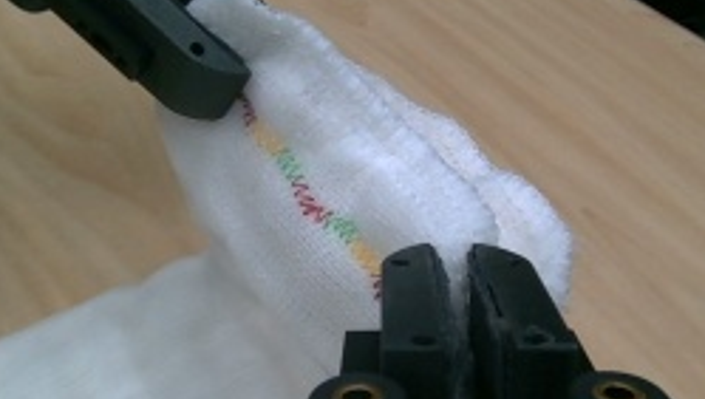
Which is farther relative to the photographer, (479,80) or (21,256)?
(479,80)

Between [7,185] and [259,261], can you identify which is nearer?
[259,261]

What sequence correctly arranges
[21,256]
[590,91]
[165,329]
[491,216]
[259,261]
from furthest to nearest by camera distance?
1. [590,91]
2. [21,256]
3. [165,329]
4. [259,261]
5. [491,216]

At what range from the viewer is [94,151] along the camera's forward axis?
28.0 cm

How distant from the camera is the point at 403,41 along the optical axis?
35.7cm

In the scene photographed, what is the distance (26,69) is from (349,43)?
6.41 inches

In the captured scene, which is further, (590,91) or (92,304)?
(590,91)

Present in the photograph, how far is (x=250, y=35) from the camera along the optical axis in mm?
139

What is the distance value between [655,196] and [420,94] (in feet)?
0.414

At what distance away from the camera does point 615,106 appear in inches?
12.83

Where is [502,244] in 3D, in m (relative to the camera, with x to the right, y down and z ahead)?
(0.027, 0.008, 0.107)

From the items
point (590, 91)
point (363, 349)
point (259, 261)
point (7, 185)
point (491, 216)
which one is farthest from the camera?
point (590, 91)

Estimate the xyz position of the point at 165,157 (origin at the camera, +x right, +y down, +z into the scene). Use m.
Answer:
(-0.081, -0.018, 0.280)

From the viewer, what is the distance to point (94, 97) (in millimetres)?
306

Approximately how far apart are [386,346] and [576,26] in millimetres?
359

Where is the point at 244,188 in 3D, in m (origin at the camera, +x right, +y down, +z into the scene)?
(-0.023, -0.002, 0.135)

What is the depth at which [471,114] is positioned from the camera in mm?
314

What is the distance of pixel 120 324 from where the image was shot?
21.8 centimetres

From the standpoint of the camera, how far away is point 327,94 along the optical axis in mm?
131

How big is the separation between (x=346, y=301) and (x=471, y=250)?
26mm

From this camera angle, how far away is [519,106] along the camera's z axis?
0.321 metres

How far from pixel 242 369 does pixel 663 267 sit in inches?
6.92
